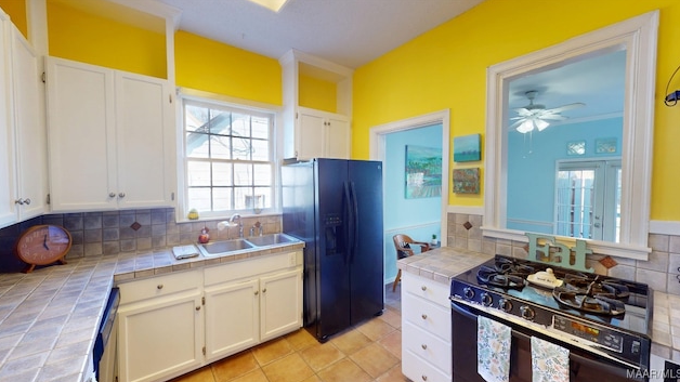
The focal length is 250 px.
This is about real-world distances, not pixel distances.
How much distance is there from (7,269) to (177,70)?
6.13 ft

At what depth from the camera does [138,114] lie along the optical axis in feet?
6.29

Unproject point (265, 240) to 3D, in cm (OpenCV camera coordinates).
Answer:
(-79, 53, 270)

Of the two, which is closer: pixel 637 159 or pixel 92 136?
pixel 637 159

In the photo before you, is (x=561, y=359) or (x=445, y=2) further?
(x=445, y=2)

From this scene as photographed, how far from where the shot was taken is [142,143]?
1935mm

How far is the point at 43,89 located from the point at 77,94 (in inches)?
6.0

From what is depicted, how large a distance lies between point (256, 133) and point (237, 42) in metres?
0.90

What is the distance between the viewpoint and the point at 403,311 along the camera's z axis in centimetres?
183

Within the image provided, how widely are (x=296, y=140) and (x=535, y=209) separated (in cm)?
424

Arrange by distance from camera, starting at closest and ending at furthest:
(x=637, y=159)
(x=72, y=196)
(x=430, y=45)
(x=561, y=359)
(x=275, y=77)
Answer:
(x=561, y=359) → (x=637, y=159) → (x=72, y=196) → (x=430, y=45) → (x=275, y=77)

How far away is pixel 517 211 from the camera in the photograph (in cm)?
458

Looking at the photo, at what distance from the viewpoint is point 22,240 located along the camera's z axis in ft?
5.13

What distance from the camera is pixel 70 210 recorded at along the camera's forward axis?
5.61ft

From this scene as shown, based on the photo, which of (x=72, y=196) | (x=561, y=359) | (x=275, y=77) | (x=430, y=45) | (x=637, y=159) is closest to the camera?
(x=561, y=359)

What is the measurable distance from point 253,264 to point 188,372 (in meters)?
0.90

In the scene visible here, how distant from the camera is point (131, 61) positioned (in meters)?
2.13

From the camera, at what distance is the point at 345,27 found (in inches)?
90.8

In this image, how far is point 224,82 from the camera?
8.42ft

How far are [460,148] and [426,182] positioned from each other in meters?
1.90

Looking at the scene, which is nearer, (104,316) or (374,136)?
(104,316)

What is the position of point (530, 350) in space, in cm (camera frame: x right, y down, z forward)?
(89, 74, 120)

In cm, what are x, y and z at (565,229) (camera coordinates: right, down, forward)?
(376, 65, 426)
